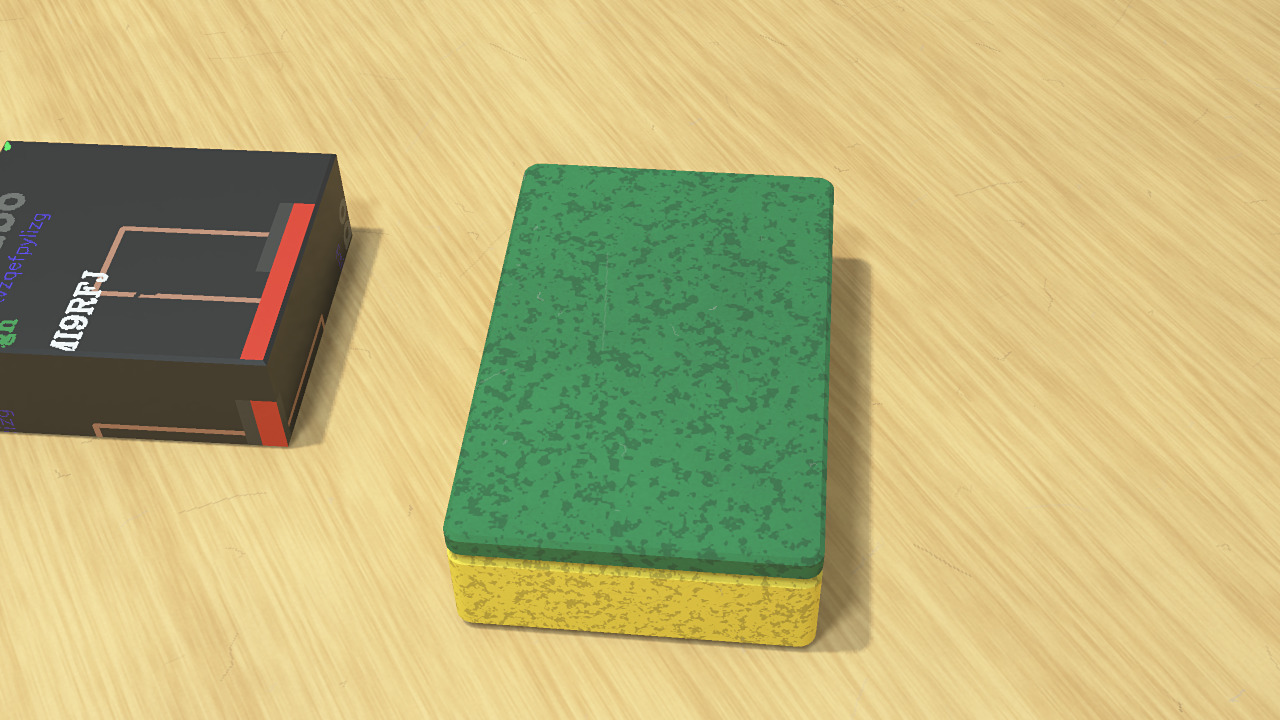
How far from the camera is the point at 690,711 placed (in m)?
0.302

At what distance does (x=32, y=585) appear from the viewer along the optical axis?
0.325 metres

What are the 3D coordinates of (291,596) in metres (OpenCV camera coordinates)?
(-0.069, 0.047, 0.322)

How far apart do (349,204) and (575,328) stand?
0.324ft

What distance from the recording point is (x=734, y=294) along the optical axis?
337 millimetres

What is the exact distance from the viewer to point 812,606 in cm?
30.1

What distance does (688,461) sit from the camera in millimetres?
306

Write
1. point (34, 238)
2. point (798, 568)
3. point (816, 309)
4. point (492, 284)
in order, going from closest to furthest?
point (798, 568) < point (816, 309) < point (34, 238) < point (492, 284)

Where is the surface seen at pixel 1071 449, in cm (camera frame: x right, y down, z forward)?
(9.2, 1.9, 34.5)

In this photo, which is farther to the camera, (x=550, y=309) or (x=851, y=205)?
(x=851, y=205)

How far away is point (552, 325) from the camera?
1.089 feet

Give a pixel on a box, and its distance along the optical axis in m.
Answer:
(164, 289), 0.344 m

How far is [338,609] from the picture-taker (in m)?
0.319

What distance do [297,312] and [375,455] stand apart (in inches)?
1.40

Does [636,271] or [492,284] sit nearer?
[636,271]

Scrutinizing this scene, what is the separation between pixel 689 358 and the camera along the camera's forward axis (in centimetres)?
32.5

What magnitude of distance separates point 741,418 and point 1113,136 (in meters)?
0.161

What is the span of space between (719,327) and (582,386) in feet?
0.105
